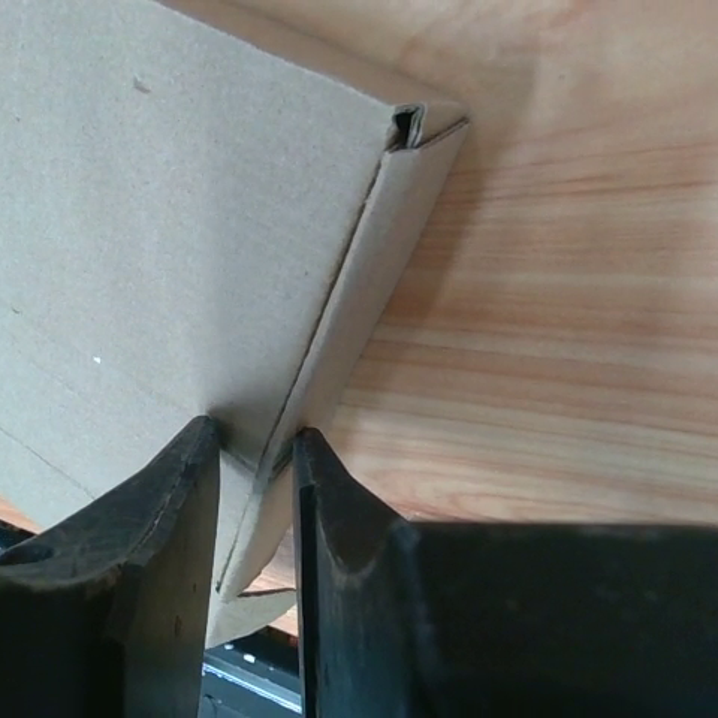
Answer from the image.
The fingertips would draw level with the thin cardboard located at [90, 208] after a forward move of 1.2 inches.
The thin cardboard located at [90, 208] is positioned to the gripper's left.
